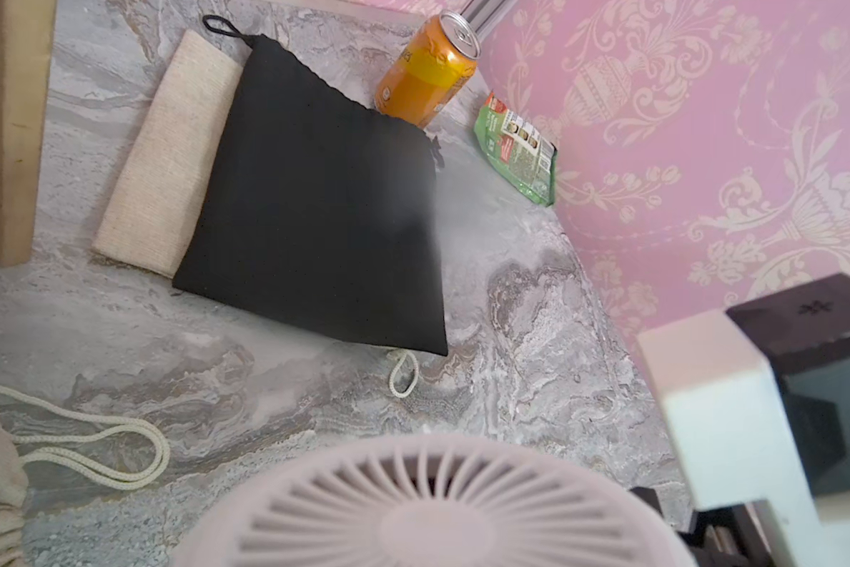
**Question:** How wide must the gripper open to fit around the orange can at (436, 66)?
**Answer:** 0.065 m.

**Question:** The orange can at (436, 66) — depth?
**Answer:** 0.463 m.

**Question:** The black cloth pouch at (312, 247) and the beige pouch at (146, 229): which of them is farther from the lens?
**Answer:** The black cloth pouch.

